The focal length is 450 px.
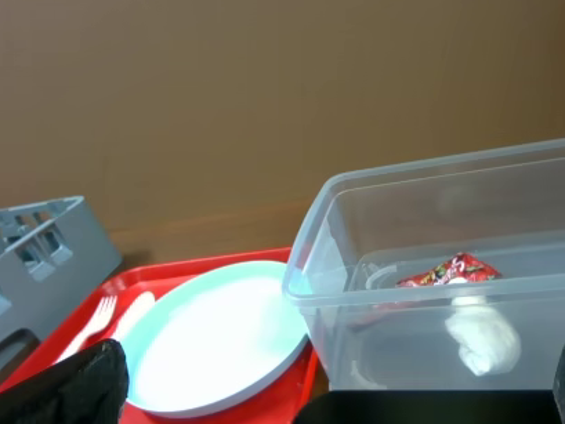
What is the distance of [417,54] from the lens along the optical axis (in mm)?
521

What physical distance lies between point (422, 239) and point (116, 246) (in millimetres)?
472

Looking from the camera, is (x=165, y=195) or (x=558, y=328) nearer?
(x=558, y=328)

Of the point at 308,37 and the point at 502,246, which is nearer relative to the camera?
the point at 502,246

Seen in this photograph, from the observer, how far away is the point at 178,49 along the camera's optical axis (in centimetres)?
59.5

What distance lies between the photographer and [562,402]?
0.087 metres

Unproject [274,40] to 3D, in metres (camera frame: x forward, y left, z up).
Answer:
(0.559, 0.009, 0.214)

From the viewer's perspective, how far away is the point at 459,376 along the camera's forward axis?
26.0 cm

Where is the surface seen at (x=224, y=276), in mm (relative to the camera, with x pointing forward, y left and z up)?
(486, 59, -68)

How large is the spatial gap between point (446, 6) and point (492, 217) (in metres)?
0.264

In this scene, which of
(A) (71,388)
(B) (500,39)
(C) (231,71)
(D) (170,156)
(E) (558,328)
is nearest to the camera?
(A) (71,388)

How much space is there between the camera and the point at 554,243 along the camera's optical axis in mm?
376

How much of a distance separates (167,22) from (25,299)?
1.185ft

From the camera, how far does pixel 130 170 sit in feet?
2.305

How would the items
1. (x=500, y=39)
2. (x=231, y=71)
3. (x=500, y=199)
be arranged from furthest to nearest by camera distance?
(x=231, y=71) > (x=500, y=39) > (x=500, y=199)

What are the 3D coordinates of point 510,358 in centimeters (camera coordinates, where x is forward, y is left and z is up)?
(23.7, -12.7, -8.2)

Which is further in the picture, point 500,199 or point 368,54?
point 368,54

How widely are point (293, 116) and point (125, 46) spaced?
0.785ft

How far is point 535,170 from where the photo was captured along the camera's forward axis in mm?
353

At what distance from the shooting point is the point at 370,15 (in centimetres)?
51.5

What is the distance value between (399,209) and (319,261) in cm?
10.8

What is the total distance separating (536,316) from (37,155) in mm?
730

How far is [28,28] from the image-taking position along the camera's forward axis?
2.083 ft
